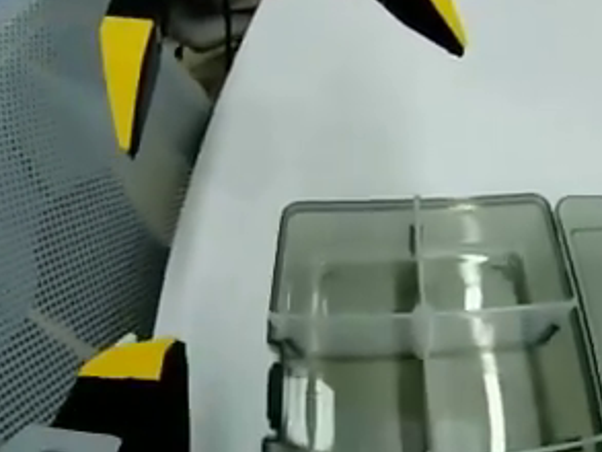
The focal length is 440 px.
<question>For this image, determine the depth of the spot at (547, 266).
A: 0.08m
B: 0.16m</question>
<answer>B</answer>
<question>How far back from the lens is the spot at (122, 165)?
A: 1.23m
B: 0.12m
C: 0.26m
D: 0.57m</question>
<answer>C</answer>
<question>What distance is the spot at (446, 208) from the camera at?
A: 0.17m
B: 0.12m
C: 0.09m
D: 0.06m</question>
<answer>A</answer>
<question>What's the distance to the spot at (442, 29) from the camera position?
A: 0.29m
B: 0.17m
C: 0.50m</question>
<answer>B</answer>
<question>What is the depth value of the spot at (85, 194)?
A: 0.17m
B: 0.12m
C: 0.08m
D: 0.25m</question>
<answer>D</answer>
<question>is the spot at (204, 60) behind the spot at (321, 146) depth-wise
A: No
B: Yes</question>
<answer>B</answer>
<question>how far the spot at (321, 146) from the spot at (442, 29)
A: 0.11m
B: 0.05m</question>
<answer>A</answer>
